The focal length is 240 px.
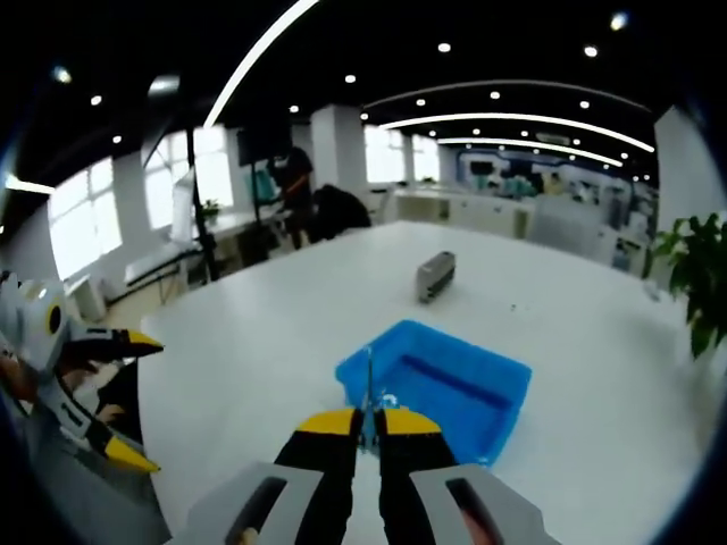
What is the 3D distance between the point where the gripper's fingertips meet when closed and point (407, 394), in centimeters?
14.7

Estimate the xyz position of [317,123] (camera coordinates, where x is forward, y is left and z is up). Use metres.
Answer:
(3.179, 0.797, 2.691)

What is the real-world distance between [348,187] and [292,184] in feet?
5.579

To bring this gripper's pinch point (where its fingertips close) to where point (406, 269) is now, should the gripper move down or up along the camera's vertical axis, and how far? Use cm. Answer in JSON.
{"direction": "up", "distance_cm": 10.9}

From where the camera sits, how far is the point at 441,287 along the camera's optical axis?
0.453 metres

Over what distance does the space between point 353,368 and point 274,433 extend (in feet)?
0.379

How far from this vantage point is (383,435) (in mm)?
77

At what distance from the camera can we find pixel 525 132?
3.455 meters

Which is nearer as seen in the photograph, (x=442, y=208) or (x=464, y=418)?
(x=464, y=418)

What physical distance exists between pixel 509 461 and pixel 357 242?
77.9cm

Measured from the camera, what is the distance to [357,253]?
2.387 ft

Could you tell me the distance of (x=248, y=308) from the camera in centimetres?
46.4

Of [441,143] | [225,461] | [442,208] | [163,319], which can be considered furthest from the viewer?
[441,143]

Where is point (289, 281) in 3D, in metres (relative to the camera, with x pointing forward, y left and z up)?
(0.574, 0.192, 0.019)

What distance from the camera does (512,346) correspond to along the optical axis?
11.90 inches

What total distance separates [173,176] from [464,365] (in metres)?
4.357

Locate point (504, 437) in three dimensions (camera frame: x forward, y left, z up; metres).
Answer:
(0.140, -0.109, -0.118)

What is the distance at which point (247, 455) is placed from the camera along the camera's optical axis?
0.591 feet

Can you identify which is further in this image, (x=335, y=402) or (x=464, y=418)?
(x=335, y=402)

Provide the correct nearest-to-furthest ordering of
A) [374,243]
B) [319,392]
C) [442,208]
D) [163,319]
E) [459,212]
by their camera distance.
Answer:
[319,392] → [163,319] → [374,243] → [459,212] → [442,208]

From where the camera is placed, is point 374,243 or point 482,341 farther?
point 374,243

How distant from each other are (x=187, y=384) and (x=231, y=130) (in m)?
4.560

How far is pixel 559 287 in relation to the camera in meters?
0.446

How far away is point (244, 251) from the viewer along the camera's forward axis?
2417 mm

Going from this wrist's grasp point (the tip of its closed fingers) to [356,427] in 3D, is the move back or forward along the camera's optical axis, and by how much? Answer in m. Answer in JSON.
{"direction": "back", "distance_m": 0.043}

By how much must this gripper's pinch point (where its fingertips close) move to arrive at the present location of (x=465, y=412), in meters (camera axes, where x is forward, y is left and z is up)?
(0.094, -0.102, -0.072)

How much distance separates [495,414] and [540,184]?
5175 millimetres
